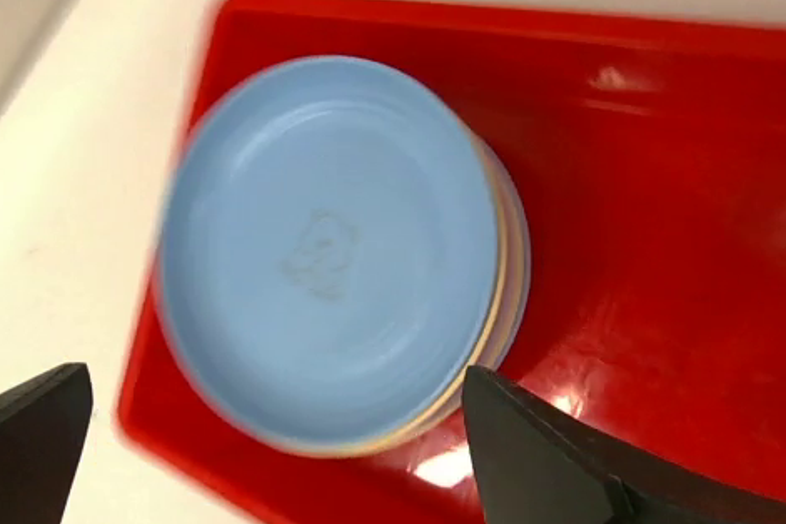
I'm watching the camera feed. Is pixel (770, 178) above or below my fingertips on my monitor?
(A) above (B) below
(A) above
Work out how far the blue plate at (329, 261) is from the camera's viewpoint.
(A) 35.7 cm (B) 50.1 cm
(A) 35.7 cm
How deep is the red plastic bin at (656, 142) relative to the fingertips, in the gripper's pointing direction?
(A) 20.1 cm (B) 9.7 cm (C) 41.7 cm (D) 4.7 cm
(A) 20.1 cm
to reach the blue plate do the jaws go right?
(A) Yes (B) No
(A) Yes
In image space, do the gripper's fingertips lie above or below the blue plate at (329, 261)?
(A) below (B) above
(A) below
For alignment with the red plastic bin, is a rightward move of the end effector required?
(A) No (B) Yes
(B) Yes
